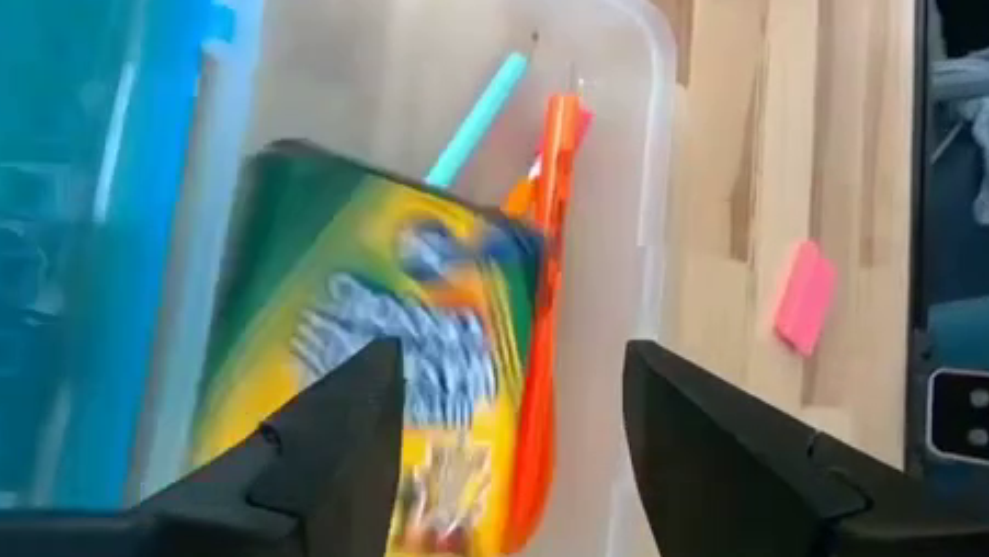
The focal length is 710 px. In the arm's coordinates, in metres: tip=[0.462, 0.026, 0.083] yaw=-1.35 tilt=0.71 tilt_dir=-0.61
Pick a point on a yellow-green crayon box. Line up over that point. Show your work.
Yellow-green crayon box: pixel (365, 257)
Where the gripper would land: (318, 356)
Gap right in the image: about -0.006 m, ignoring height (the point only appears right of the landing spot because of the viewpoint)
Gap up in the image: about 0.022 m
Image right, in the arm's axes = (cos(yaw), sin(yaw)) = (cos(-1.35), sin(-1.35)) = (0.219, -0.976)
Image up, in the arm's axes = (-sin(yaw), cos(yaw)) = (0.976, 0.219)
Move = gap right * image right + gap up * image up = -0.006 * (0.219, -0.976) + 0.022 * (0.976, 0.219) = (0.020, 0.011) m
New position = tip + move = (0.462, 0.026) + (0.020, 0.011) = (0.482, 0.037) m
Distance to move = sqrt(0.020^2 + 0.011^2) = 0.023 m
Lined up already (within 0.02 m)? 0.023 >= 0.02, so no
